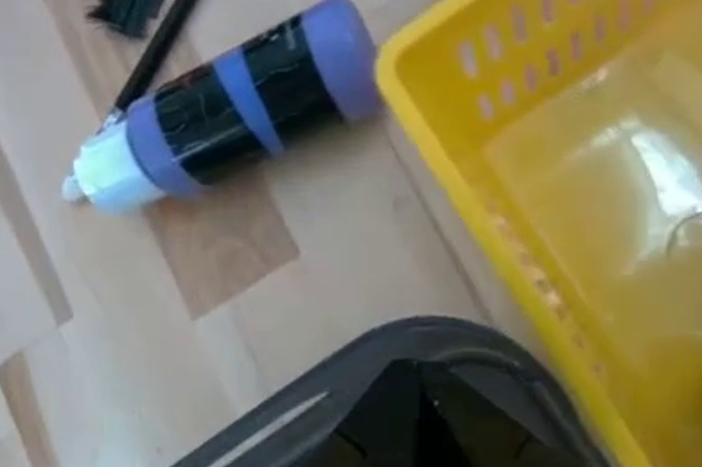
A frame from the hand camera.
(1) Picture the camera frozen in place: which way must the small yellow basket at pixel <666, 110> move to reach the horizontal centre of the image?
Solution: left
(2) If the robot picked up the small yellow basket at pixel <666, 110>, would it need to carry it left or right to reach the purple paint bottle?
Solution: left
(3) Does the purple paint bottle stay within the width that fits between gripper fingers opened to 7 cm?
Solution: yes
